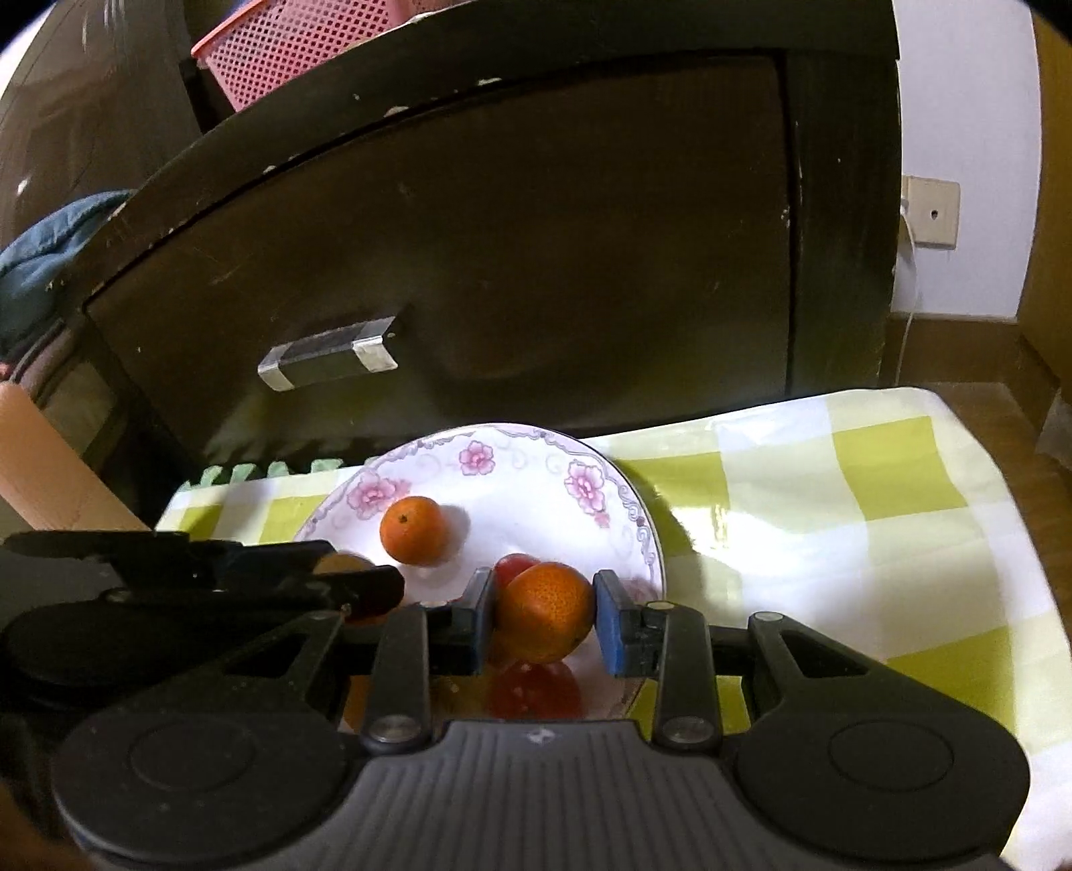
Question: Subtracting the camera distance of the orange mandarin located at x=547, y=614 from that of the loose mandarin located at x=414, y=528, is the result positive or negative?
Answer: positive

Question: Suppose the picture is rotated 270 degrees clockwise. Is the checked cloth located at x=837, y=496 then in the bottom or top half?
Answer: top

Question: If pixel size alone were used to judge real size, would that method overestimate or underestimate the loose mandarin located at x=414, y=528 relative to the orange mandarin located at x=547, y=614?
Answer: underestimate

